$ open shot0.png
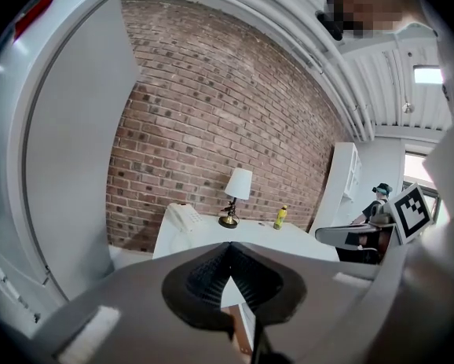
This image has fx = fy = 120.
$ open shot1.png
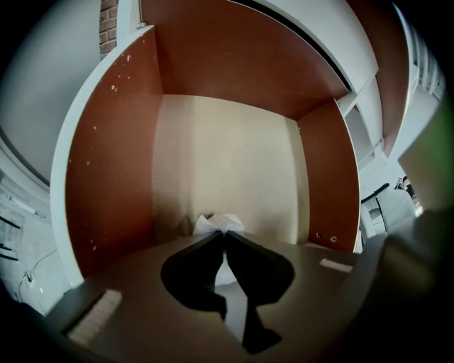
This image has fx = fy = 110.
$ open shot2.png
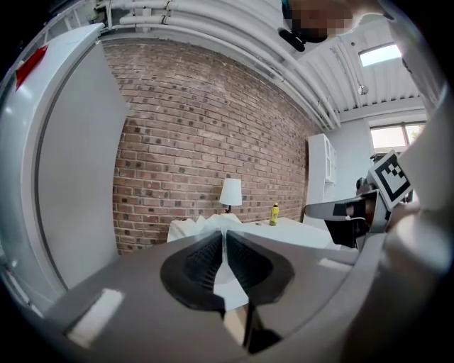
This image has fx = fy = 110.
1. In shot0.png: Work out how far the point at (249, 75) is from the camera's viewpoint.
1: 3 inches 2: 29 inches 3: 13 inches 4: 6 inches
2
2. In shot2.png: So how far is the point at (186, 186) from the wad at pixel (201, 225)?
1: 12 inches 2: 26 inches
2
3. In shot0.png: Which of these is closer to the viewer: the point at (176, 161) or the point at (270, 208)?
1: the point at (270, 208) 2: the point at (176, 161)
2
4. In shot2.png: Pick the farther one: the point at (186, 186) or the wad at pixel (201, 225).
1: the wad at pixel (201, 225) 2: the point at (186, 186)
2
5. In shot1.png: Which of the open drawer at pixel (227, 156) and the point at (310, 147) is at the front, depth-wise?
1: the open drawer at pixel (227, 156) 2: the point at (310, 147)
1
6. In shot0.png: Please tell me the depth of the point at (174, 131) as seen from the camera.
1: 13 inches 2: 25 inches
2
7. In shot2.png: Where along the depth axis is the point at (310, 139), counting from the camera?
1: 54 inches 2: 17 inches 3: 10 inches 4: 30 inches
1
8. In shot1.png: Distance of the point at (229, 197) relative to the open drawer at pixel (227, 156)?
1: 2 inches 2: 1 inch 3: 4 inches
1
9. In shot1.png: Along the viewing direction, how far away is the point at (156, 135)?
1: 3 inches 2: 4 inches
2
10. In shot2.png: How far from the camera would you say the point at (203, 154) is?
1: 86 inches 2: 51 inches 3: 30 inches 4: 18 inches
3
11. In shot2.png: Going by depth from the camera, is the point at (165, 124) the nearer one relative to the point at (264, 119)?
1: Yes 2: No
1
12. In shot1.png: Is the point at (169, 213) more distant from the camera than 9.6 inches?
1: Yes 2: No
2
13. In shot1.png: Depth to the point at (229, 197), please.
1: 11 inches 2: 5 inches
2
